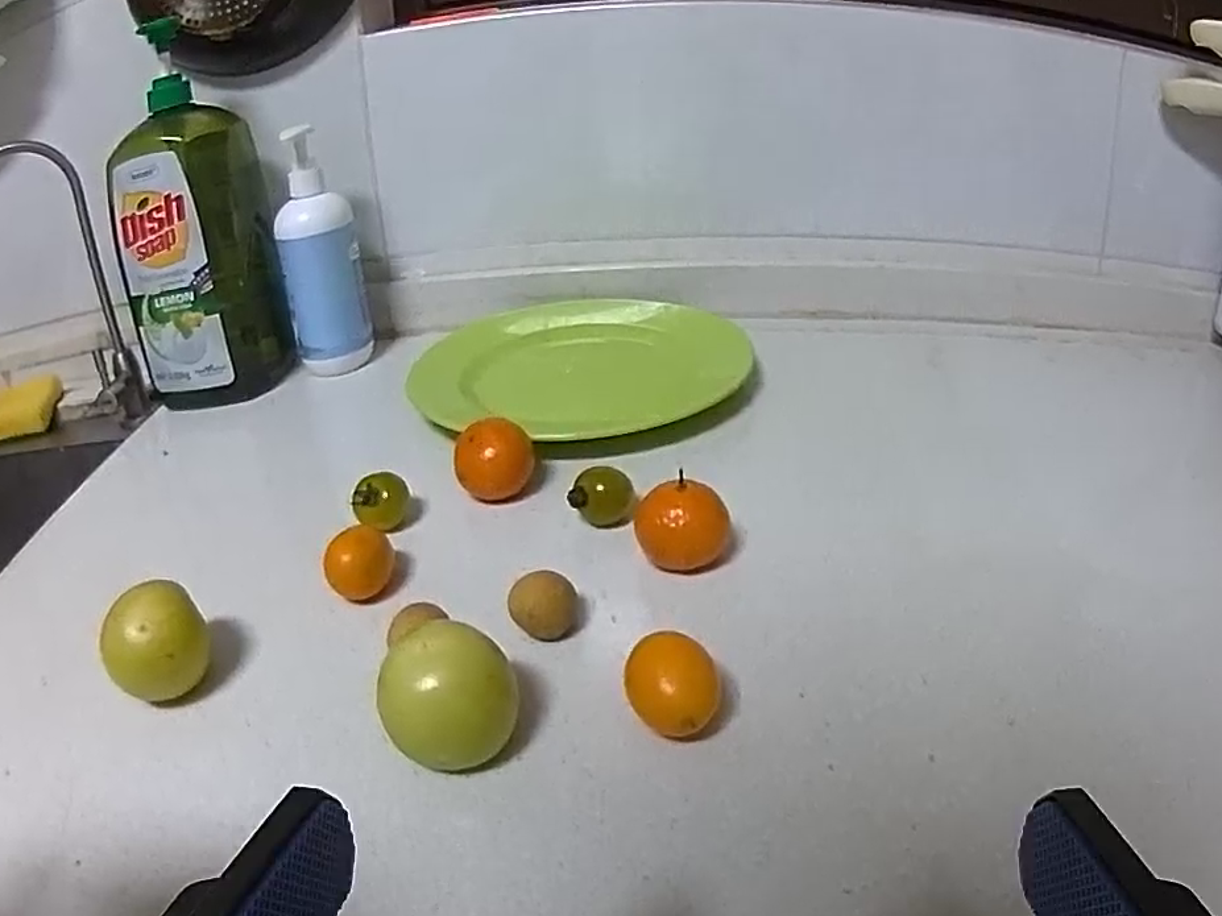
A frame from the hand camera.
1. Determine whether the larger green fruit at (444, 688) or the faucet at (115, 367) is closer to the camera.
the larger green fruit
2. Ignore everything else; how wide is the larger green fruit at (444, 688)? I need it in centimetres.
about 4.8 centimetres
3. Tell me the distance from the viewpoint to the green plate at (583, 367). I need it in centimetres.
about 53.0 centimetres
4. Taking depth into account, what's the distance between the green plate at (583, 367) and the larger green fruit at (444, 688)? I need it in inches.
about 12.9 inches
